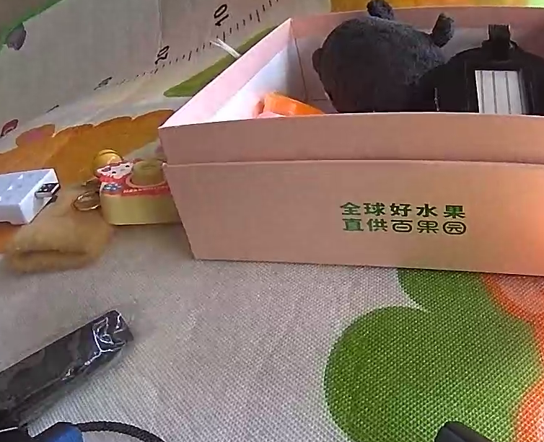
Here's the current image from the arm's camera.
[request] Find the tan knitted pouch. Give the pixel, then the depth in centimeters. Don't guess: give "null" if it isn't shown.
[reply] [59, 242], 27.1 centimetres
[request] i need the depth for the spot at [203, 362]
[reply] 19.9 centimetres
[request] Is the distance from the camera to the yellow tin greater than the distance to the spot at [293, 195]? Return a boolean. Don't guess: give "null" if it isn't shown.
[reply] true
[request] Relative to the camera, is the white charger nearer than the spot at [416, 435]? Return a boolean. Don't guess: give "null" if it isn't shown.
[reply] false
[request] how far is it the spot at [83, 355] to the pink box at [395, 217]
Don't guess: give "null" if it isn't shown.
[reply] 13.4 centimetres
